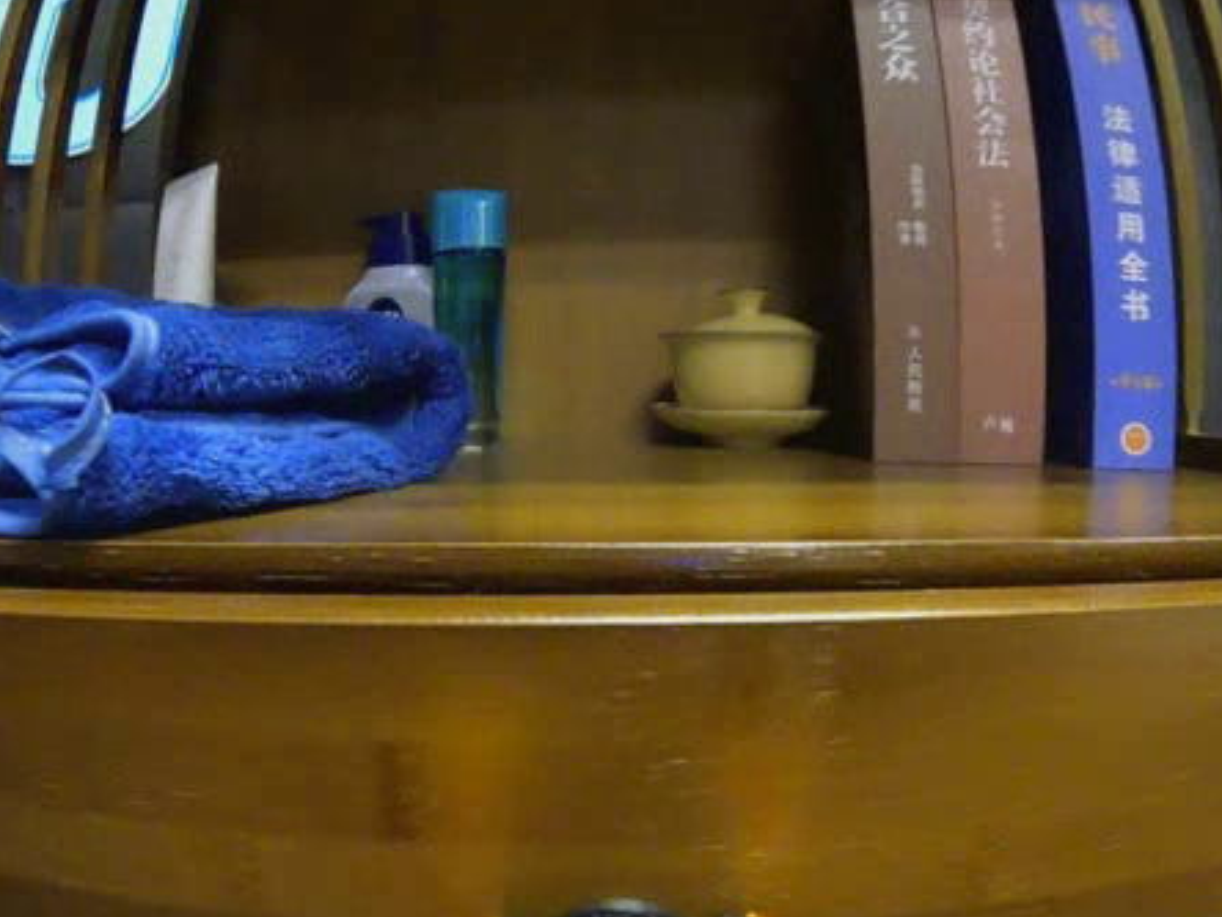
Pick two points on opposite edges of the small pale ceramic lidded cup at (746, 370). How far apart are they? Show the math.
Physical size: about 6.8 cm
Endpoints: (670, 370), (816, 370)
Apparent size = 816 - 670 = 146 px
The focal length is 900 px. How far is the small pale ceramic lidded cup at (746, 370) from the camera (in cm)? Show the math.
Distance from the camera = focal length * physical size / apparent size = 900 * 6.8 / 146 = 41.9 cm
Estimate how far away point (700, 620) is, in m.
0.146
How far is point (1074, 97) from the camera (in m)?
0.297
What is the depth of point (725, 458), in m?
0.363
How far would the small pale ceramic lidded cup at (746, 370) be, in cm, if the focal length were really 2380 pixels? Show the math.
Distance from the camera = focal length * physical size / apparent size = 2380 * 6.8 / 146 = 110.8 cm
